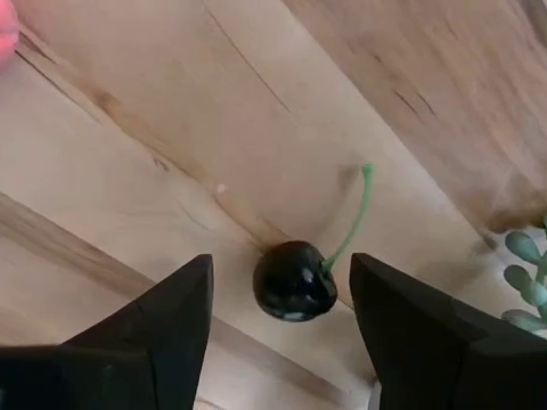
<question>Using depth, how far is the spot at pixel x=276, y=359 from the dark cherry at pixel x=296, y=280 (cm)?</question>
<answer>Just about 6.1 centimetres.</answer>
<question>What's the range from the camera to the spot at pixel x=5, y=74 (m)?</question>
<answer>0.085 metres.</answer>
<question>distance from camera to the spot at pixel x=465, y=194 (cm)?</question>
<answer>Maybe 12.7 centimetres.</answer>
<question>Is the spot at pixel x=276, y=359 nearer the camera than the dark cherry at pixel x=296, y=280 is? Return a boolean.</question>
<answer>False</answer>
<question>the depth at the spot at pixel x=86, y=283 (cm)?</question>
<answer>12.1 centimetres.</answer>
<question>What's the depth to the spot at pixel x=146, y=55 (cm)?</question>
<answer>It's about 8.8 centimetres away.</answer>
